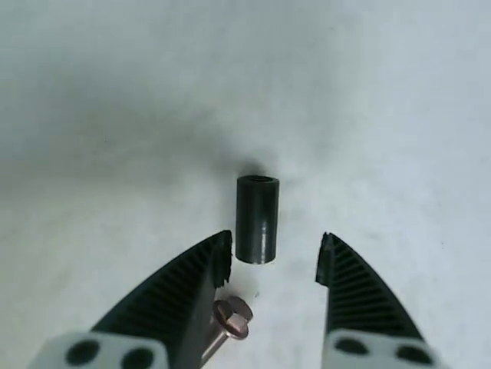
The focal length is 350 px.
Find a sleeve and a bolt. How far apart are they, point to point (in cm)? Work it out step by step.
Sleeve: pixel (257, 219), depth ≈ 14.4 cm
Bolt: pixel (231, 318), depth ≈ 15.8 cm
Difference in the image plane ≈ 4.7 cm
Depth difference = 15.8 − 14.4 = 1.4 cm
Total distance = √(difference in the image plane² + depth difference²) = √(4.7² + 1.4²) = 4.9 cm
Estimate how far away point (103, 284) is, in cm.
15.7
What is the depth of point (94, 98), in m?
0.142
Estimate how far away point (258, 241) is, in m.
0.146
